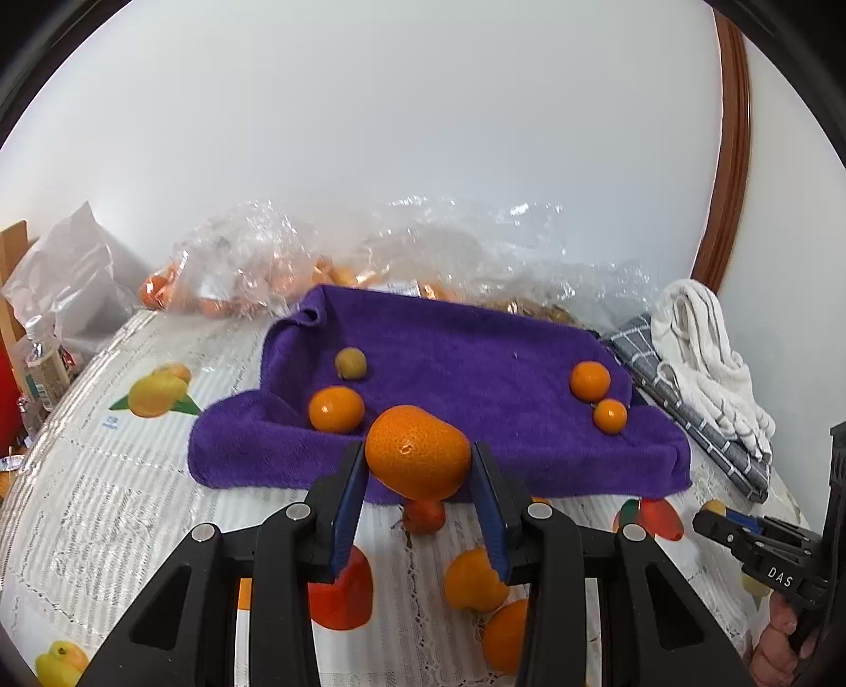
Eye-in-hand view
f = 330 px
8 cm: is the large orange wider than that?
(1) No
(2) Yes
(1)

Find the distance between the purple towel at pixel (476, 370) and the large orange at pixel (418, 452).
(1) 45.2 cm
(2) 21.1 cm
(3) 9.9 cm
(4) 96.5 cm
(2)

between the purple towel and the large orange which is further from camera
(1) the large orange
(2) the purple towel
(2)

